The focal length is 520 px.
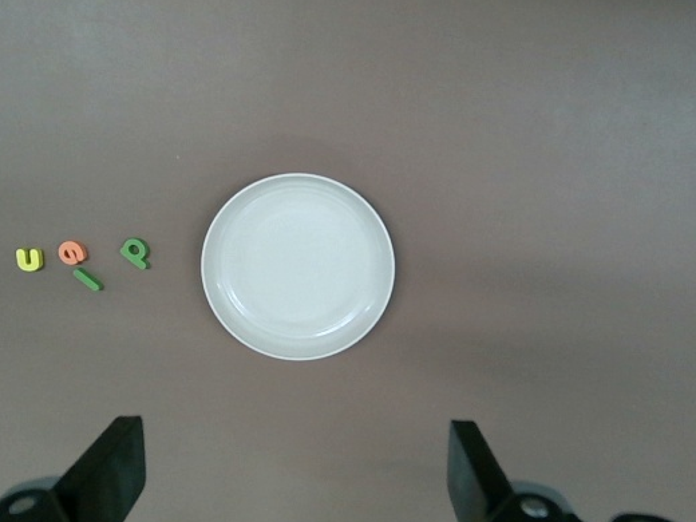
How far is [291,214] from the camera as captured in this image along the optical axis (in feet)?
1.760

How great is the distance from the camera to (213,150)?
52.4cm

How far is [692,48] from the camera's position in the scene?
1.676 ft

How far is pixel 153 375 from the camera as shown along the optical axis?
581 millimetres

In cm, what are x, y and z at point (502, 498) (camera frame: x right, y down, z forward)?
(3.3, 5.2, 11.4)

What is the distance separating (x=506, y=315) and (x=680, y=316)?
192 mm

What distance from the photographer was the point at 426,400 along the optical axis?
0.593 metres

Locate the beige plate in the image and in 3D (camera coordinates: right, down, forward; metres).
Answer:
(297, 267), at (-0.054, 0.006, 0.551)

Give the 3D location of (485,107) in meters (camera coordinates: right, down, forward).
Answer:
(0.138, -0.155, 0.520)

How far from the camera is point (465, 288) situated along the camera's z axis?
56.3cm

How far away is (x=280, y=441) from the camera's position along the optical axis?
60.2cm

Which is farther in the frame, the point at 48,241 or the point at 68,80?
the point at 48,241

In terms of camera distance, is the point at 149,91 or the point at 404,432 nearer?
the point at 149,91

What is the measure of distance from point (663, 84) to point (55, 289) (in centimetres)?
67.0

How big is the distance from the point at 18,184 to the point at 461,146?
462mm

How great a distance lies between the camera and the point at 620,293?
567 millimetres

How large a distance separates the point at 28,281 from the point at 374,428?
1.366 ft

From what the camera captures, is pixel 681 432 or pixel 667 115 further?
pixel 681 432
